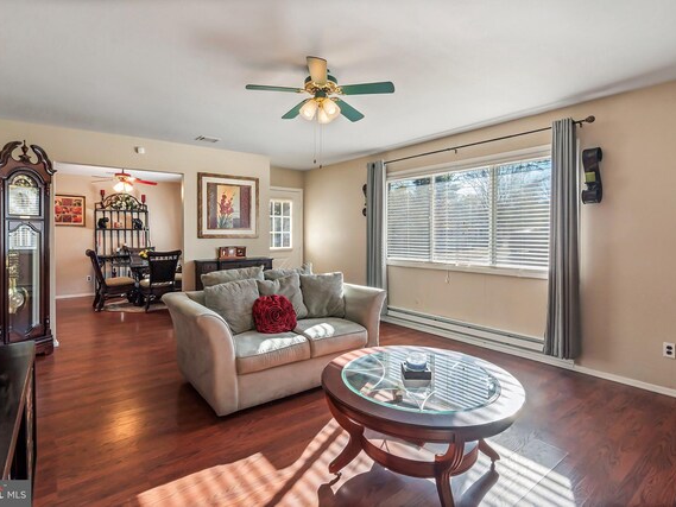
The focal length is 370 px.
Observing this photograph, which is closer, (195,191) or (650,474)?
(650,474)

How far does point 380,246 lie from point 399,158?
129 centimetres

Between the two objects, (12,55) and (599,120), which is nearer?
(12,55)

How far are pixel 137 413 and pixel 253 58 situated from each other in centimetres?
265

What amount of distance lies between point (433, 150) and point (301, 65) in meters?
2.58

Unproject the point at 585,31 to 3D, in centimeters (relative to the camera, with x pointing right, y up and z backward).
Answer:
(152, 137, -228)

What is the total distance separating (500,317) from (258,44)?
3.60 m

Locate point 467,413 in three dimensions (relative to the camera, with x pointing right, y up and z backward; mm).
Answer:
(579, -719, -1653)

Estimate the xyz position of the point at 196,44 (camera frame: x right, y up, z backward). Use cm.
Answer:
(-94, 139, -239)

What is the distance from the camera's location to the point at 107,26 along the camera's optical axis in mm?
2174

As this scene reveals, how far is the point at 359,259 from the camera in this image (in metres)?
6.00

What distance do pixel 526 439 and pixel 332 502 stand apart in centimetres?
134

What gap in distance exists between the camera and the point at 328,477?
191cm

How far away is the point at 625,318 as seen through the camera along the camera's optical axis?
3.26 m

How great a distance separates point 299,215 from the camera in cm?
707

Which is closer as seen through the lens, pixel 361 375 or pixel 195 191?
pixel 361 375

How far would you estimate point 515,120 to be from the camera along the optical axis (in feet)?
13.0

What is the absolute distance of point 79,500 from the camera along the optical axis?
1.70 meters

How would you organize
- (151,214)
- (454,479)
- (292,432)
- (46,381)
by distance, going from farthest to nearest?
(151,214)
(46,381)
(292,432)
(454,479)

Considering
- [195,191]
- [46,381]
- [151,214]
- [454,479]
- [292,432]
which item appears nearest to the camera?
[454,479]

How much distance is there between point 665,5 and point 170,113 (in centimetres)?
391

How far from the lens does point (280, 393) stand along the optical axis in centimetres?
276

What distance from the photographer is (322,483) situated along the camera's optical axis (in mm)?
1863
